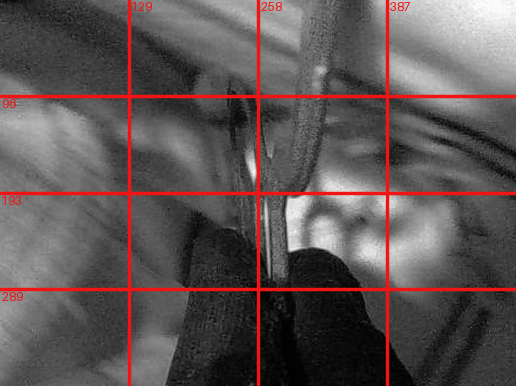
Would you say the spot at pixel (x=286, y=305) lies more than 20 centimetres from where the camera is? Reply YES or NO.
NO
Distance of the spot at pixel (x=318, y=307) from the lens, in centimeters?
7.1 centimetres
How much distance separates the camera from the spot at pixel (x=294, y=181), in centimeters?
8.3 centimetres
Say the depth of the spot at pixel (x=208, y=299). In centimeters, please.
6.8 centimetres
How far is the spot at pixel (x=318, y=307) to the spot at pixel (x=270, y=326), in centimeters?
0.9 centimetres
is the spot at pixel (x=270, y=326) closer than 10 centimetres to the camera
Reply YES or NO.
YES
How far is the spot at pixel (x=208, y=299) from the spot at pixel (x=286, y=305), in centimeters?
1.3 centimetres
